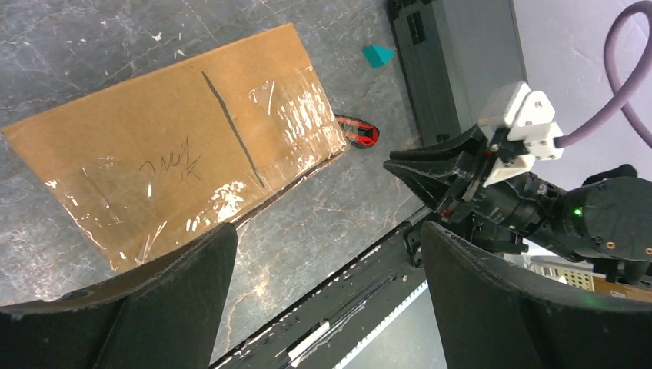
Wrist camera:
<question>How far should I advance the hand so its fingertips are level with the teal block at pixel (379,55)?</question>
<answer>~382 mm</answer>
<question>For the teal block at pixel (379,55), what's the left/right correction for the gripper?</question>
<answer>76 mm to the right</answer>
<question>How far left or right should I steer the arm to line up with the box at pixel (166,154)?</question>
<answer>100 mm to the left</answer>
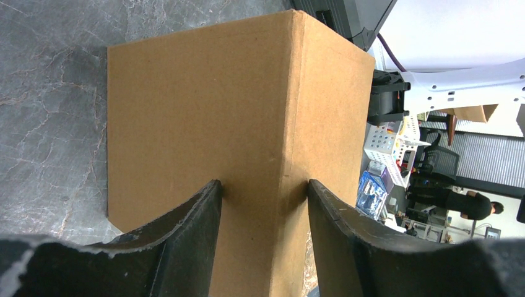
<question>How far should I advance the hand so its fingertips are level with the box at pixel (239,95)?</question>
<answer>~23 mm</answer>
<question>For the box at pixel (239,95), what's the left/right correction for the gripper?</question>
<answer>11 mm to the left</answer>
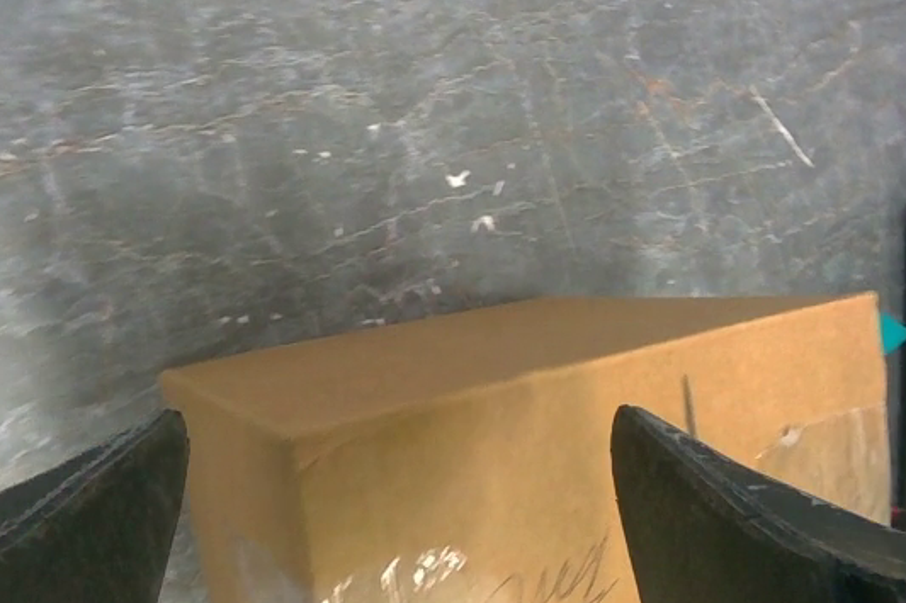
<question>For the box at pixel (417,561), what's the left/right correction for the gripper?</question>
<answer>4 mm to the right</answer>
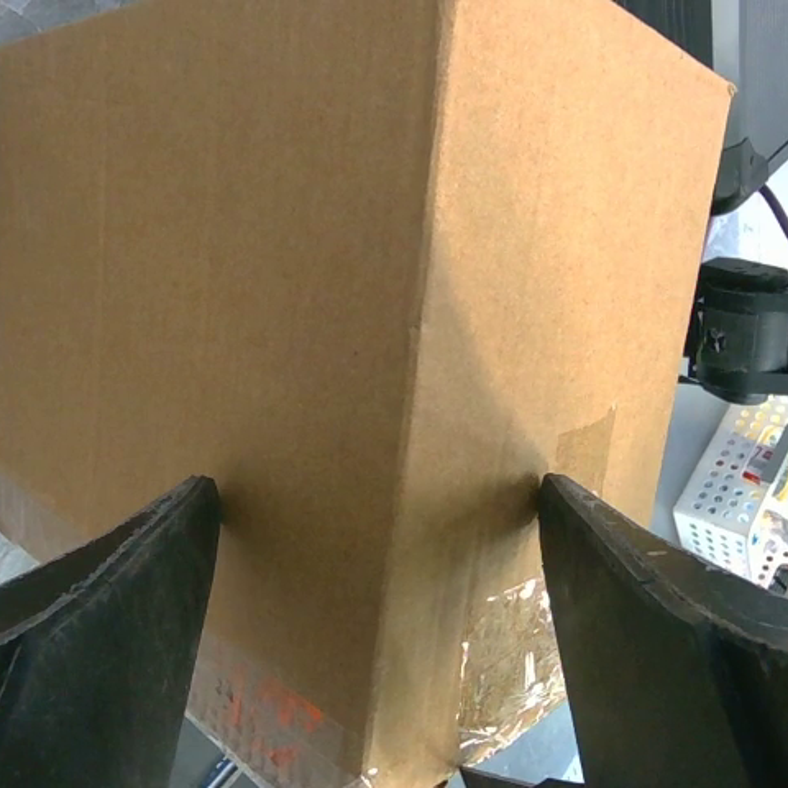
<question>For the box at pixel (350,201), what's the left/right correction for the gripper?</question>
<answer>3 mm to the left</answer>
